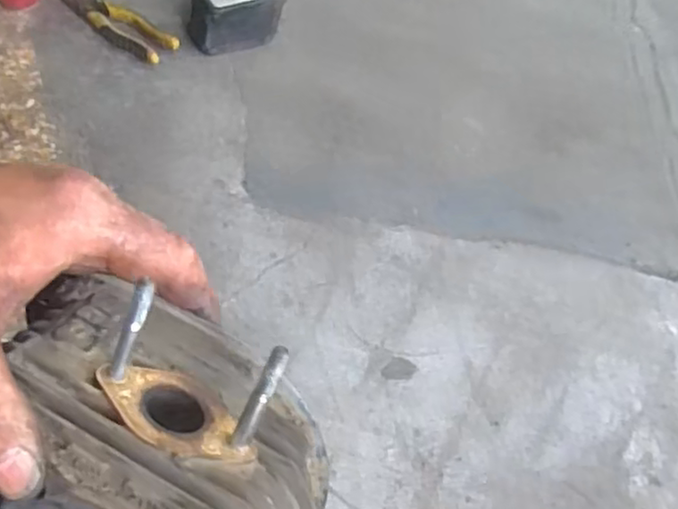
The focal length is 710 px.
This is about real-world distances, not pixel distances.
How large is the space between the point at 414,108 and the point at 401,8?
0.174m

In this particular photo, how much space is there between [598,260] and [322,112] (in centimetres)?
37.8

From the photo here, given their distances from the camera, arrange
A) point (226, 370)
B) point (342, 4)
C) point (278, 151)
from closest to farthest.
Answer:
point (226, 370)
point (278, 151)
point (342, 4)

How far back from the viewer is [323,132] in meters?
0.892

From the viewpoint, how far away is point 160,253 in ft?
0.755

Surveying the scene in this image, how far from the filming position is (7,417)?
0.591 ft

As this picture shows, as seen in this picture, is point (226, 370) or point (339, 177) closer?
point (226, 370)

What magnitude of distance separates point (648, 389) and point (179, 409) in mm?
764

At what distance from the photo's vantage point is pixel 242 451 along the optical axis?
8.39 inches

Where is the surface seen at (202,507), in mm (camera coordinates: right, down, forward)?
(-39, 72, 192)

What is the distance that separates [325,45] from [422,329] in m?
0.407

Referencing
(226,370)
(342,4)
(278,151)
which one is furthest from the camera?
(342,4)

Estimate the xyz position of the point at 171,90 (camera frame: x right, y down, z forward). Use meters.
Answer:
(-0.209, -0.199, 0.843)

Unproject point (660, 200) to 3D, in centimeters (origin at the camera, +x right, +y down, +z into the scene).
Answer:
(39.7, -6.6, 103.3)

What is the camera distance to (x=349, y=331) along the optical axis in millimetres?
765

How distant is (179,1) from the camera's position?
906mm

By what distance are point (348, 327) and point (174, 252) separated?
542 mm

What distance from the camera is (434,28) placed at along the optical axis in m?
1.044

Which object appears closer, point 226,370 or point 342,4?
point 226,370

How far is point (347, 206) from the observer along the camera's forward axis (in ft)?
2.745

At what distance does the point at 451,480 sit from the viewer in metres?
0.725

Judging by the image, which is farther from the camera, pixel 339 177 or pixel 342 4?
pixel 342 4

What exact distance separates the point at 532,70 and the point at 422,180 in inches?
11.08
